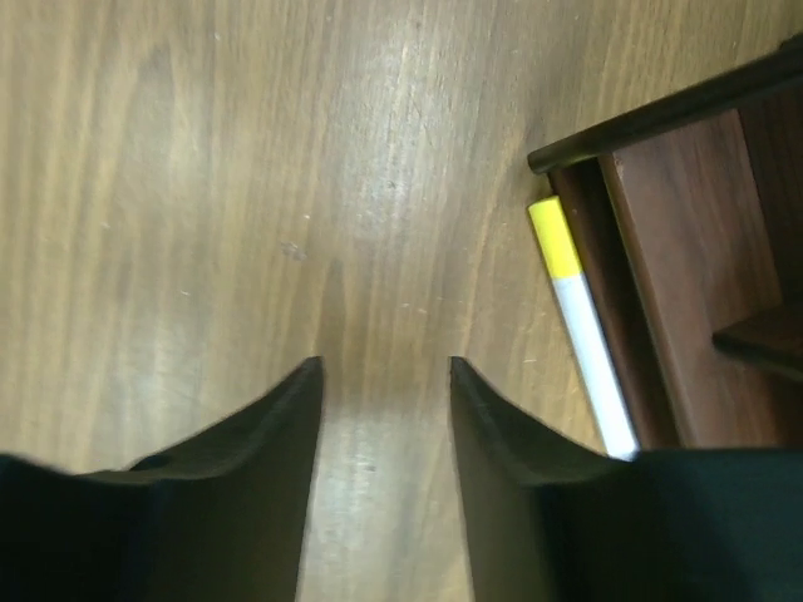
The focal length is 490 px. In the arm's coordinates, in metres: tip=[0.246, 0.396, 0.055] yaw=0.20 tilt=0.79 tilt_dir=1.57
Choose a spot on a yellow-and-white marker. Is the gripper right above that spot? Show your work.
Yellow-and-white marker: at (547, 216)
Spot straight below the gripper: (368, 345)
Gap right in the image ≈ 0.067 m
Gap up in the image ≈ 0.048 m
Image right, in the arm's axes = (cos(yaw), sin(yaw)) = (cos(0.20), sin(0.20)) = (0.980, 0.199)
Image up, in the arm's axes = (-sin(yaw), cos(yaw)) = (-0.199, 0.980)
Move = gap right × image right + gap up × image up = 0.067 × (0.980, 0.199) + 0.048 × (-0.199, 0.980) = (0.056, 0.060) m
Target = tip + move = (0.246, 0.396) + (0.056, 0.060) = (0.302, 0.456) m
Distance to move = √(0.056² + 0.060²) = 0.082 m
Lined up (within 0.02 m)? 0.082 ≥ 0.02, so no
